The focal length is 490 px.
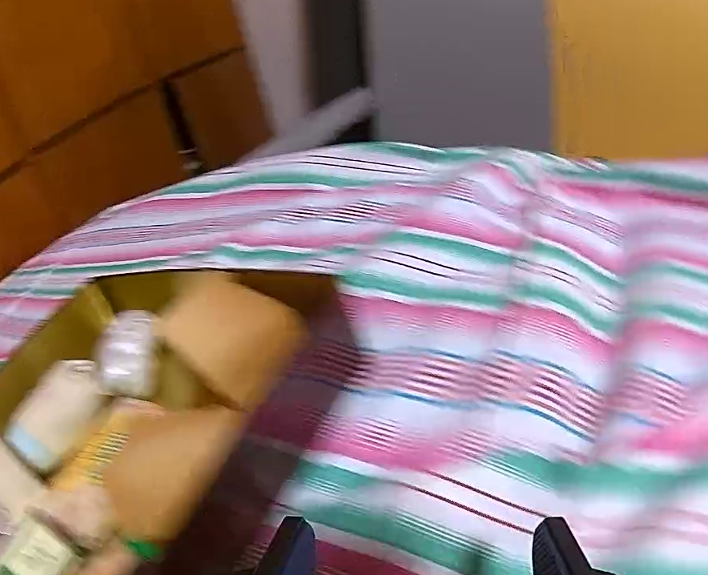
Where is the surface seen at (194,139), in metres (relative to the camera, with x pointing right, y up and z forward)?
(-0.417, 0.397, 1.200)

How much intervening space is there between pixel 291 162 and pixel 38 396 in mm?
349

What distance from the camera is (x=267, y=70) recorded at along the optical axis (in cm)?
138.9

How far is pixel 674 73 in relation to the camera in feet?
2.17

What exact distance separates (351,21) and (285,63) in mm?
390

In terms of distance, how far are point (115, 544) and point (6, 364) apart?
0.22 meters

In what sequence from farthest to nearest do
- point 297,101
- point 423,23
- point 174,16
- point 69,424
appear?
point 297,101, point 174,16, point 423,23, point 69,424

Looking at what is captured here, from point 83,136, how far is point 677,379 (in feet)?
3.66

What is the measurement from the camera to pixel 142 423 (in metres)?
0.22

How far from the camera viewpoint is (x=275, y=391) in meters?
0.19

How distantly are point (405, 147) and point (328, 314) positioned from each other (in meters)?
0.31

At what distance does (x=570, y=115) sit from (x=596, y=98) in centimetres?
6.0

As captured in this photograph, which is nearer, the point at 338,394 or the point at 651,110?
the point at 338,394

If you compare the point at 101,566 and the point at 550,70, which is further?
the point at 550,70

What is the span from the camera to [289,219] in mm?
456

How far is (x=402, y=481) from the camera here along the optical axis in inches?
7.18

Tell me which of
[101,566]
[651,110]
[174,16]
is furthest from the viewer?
[174,16]

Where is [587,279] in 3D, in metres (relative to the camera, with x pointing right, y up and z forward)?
(0.142, 0.010, 0.279)

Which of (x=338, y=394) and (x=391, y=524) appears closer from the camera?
(x=391, y=524)

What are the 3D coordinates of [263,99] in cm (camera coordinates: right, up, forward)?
(-29.0, 59.1, 143.9)

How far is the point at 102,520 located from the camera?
20.2cm

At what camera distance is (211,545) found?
0.519ft

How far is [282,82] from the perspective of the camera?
1393 millimetres
